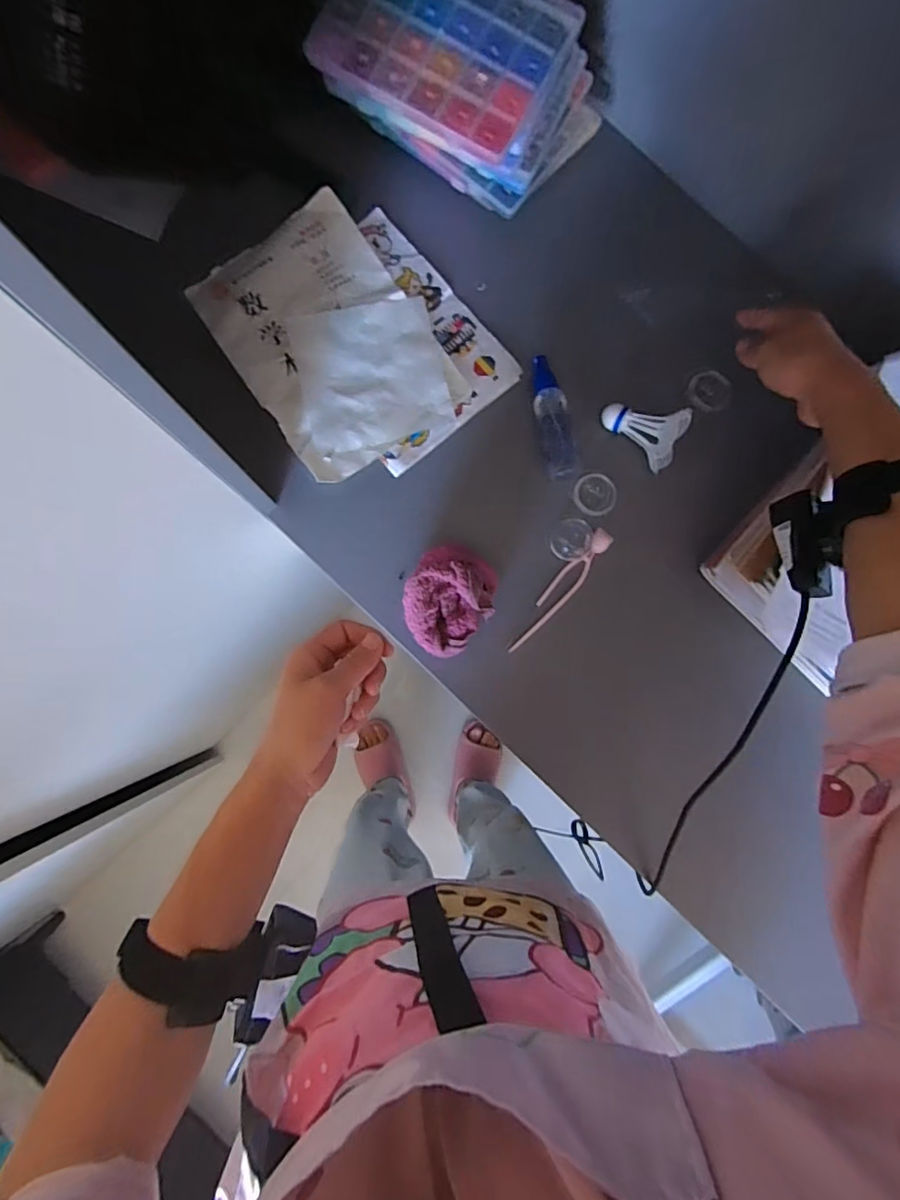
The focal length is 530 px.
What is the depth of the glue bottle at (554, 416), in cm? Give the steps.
Edges: (540, 354), (563, 478)
True span ≈ 12.5 cm
Apparent span = √((563 − 540)² + (478 − 354)²) = 126 px
Distance = focal length × true span ÷ apparent span = 530 × 12.5 ÷ 126 = 52.6 cm
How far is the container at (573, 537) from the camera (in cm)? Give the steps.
Edges: (567, 517), (567, 562)
True span ≈ 4.2 cm
Apparent span = 562 − 517 = 45 px
Distance = focal length × true span ÷ apparent span = 530 × 4.2 ÷ 45 = 49.5 cm
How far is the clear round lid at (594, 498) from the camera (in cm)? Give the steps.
Edges: (571, 495), (617, 495)
True span ≈ 4.4 cm
Apparent span = 617 − 571 = 46 px
Distance = focal length × true span ÷ apparent span = 530 × 4.4 ÷ 46 = 50.7 cm
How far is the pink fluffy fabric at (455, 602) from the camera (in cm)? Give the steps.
Edges: (449, 545), (448, 658)
True span ≈ 10.1 cm
Apparent span = √((449 − 448)² + (658 − 545)²) = 113 px
Distance = focal length × true span ÷ apparent span = 530 × 10.1 ÷ 113 = 47.4 cm
